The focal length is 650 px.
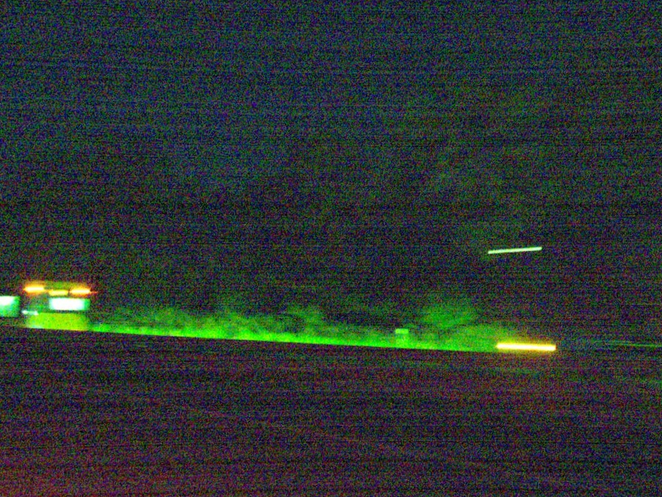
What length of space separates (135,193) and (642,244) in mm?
65793

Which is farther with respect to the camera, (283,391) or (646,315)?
(646,315)

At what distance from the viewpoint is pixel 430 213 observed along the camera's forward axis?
4536 cm

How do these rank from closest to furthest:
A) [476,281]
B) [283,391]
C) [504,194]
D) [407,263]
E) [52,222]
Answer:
[283,391]
[504,194]
[476,281]
[407,263]
[52,222]

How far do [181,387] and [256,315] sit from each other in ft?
137

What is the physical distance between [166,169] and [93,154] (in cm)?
1590

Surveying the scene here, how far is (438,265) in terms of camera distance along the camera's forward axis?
46.2 metres

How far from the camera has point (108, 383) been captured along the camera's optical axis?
522 inches

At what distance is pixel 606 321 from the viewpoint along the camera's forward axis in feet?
45.8

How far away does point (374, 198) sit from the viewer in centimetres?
4925

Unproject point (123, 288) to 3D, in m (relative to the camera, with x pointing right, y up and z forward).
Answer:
(-18.73, -3.70, 62.75)

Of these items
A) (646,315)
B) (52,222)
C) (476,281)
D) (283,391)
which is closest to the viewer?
(283,391)

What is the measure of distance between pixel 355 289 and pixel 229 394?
41.2 m

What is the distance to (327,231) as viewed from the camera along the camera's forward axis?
64.0m

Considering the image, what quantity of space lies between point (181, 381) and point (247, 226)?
5332 centimetres

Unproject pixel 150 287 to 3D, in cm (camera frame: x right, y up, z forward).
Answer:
(-1602, -355, 6146)

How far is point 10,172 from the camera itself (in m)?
72.4

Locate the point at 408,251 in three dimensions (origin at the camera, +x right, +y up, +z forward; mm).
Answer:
(6918, -280, 56875)

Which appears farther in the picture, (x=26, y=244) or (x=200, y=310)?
(x=26, y=244)

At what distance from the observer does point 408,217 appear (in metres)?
49.8

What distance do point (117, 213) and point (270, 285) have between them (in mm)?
27173

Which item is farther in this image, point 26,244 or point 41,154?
point 41,154

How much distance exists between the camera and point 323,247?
207ft
